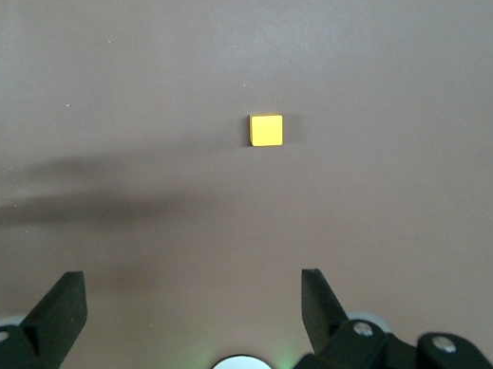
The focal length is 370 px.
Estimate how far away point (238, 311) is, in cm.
71.4
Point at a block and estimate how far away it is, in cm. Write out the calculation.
Pixel: (265, 130)
Edge pixels: (249, 130), (283, 130)
Apparent size = 283 - 249 = 34 px
Real size ≈ 5.6 cm
Depth = focal length · real size / apparent size = 370 · 5.6 / 34 = 60.9 cm
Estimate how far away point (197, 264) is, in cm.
70.0
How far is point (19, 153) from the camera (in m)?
0.670
